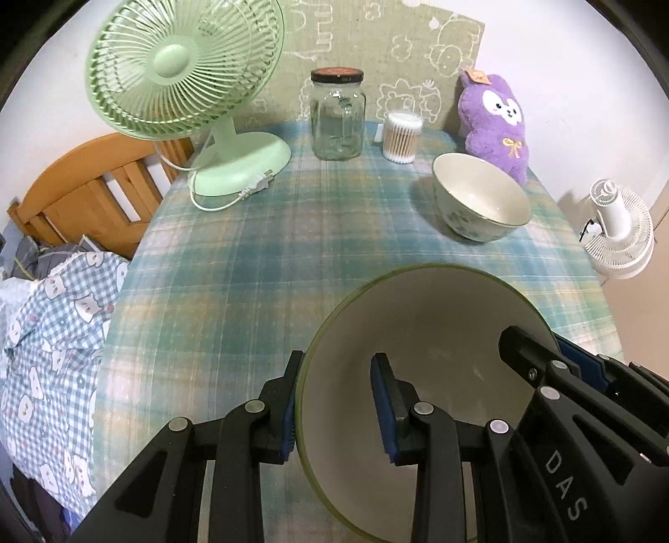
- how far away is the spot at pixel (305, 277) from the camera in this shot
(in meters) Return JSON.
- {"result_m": 0.248}
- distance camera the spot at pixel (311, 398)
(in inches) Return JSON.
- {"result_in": 3.5}
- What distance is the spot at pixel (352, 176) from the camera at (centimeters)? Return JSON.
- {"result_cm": 33.2}
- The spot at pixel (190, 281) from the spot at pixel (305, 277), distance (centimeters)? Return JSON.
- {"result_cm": 12.7}
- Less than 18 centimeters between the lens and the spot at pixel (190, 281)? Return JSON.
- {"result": false}
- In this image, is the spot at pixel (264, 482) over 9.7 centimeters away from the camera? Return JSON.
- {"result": true}
